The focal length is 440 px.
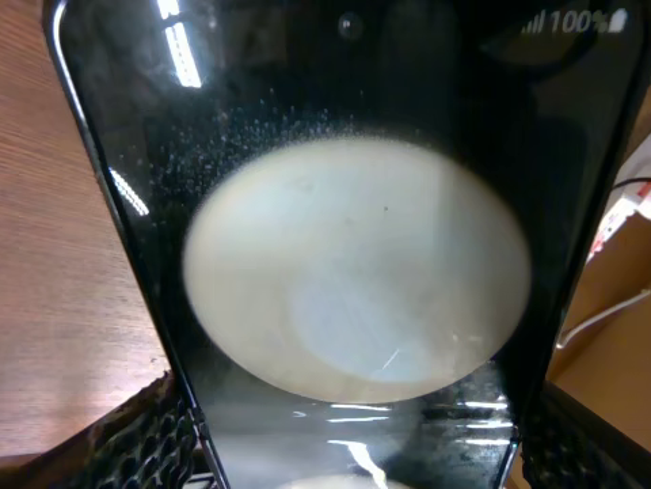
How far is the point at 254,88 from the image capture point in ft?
0.204

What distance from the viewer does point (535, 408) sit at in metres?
0.085

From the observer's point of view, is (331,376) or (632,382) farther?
(632,382)

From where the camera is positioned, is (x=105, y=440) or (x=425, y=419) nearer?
(x=105, y=440)

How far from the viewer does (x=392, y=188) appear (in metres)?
0.067

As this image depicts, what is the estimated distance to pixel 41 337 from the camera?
28.4 cm

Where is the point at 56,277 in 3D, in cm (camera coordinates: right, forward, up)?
(-15.2, 26.4, -1.9)

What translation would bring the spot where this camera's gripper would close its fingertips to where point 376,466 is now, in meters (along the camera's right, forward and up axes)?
(0.004, 0.006, -0.017)

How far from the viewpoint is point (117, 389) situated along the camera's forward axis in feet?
1.102

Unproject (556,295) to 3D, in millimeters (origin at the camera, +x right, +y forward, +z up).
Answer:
(40, 72, -9)

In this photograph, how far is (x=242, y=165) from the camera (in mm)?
67

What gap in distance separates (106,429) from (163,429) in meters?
0.017

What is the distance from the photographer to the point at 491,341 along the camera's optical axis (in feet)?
0.258

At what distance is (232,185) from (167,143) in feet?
0.035

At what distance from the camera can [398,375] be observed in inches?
3.31

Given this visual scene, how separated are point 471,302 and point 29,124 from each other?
222mm

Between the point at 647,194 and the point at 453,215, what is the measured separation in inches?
18.93

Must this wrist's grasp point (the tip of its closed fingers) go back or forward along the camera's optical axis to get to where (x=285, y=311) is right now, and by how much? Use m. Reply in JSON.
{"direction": "back", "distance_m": 0.017}

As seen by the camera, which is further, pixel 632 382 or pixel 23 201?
pixel 632 382

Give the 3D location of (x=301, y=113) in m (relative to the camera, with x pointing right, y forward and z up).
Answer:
(-0.003, 0.063, 0.019)

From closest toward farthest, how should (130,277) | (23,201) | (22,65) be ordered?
1. (22,65)
2. (23,201)
3. (130,277)

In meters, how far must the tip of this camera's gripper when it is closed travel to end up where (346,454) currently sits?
0.014

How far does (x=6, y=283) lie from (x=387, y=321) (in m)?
0.255

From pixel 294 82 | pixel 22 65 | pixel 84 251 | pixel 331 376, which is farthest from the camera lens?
pixel 84 251

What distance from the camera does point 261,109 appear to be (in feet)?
0.208

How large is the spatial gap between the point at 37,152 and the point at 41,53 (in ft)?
0.154

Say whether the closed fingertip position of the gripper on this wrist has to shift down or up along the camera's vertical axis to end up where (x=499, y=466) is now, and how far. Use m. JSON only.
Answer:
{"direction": "down", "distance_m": 0.018}
